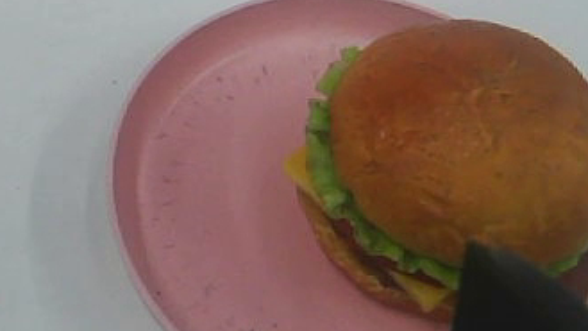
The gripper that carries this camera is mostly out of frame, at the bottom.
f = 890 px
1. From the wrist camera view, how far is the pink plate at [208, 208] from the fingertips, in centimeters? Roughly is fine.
Approximately 28 centimeters.
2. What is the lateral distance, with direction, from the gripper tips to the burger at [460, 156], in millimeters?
My estimate is 92 millimeters right.
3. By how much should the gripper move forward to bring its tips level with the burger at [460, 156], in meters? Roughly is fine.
0.18 meters from the fingertips.
